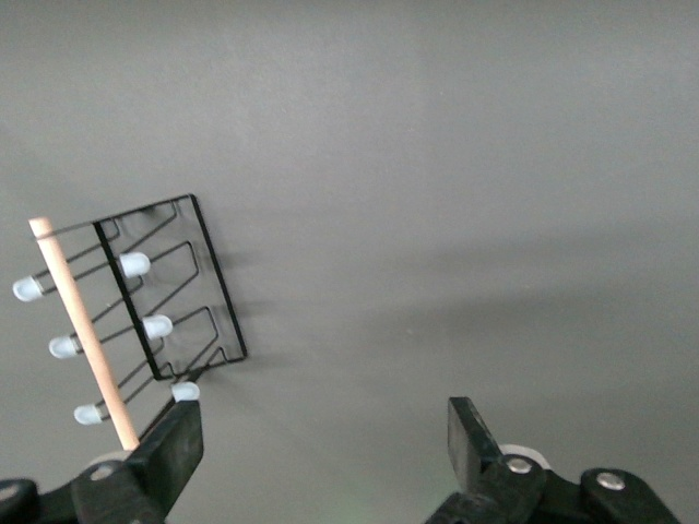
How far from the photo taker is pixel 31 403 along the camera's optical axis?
1.969 ft

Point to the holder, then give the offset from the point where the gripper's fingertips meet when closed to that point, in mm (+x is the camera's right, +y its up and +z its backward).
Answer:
(214,288), offset (-169, 34, -383)

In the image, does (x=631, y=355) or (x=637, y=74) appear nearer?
(x=637, y=74)

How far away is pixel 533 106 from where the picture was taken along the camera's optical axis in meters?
0.48

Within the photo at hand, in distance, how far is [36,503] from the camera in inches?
3.91

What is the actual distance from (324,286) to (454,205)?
0.620 ft

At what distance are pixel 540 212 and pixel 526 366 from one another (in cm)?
20.3

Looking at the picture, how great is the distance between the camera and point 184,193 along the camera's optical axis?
51.9 centimetres

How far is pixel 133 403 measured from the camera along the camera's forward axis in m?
0.59

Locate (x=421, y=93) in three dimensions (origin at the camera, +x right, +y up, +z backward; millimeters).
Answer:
(77, 197, -480)

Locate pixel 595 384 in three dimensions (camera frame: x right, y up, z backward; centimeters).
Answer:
(32.3, -15.7, -55.9)

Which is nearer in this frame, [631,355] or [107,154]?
[107,154]

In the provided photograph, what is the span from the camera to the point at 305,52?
1.557 ft

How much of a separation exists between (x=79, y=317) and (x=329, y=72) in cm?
35.9

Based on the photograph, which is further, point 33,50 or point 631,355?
point 631,355

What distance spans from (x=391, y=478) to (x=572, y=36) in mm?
606

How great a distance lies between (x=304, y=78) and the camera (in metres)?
0.48

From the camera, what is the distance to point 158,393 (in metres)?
0.59
